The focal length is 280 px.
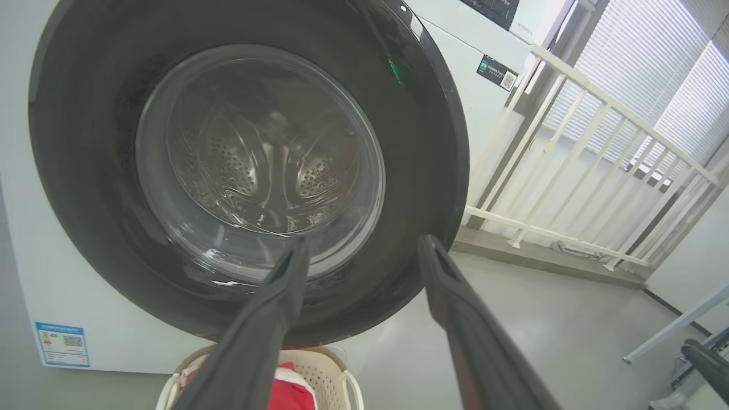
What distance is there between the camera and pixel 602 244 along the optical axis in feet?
6.236

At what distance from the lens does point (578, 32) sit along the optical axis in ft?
4.156

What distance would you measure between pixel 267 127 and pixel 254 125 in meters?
0.017

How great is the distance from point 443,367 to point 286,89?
31.31 inches

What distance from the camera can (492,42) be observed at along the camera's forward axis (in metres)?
0.360

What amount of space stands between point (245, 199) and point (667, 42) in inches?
81.83

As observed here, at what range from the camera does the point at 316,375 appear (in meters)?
0.525

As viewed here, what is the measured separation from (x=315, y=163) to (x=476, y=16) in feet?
0.934

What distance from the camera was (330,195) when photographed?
0.417 metres

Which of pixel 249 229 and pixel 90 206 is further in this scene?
pixel 249 229

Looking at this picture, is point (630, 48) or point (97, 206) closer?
point (97, 206)

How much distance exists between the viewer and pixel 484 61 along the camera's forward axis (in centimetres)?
36.6

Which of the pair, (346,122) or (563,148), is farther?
(563,148)

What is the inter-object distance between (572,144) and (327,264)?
65.16 inches

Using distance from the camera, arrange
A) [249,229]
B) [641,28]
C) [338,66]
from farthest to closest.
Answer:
[641,28] > [249,229] > [338,66]

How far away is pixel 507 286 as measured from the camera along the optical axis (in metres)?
1.389

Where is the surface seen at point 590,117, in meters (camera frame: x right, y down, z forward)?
(1.192, -0.427, 1.414)

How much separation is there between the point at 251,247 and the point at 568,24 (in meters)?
1.723

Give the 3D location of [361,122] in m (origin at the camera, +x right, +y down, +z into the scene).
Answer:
(-0.002, -0.093, 0.338)

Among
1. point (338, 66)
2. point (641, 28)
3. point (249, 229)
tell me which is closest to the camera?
point (338, 66)

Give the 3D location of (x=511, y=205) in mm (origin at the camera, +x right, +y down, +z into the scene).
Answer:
(892, 47, 1665)

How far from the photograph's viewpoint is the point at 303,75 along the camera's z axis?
1.033 ft

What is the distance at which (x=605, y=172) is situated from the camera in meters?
1.594
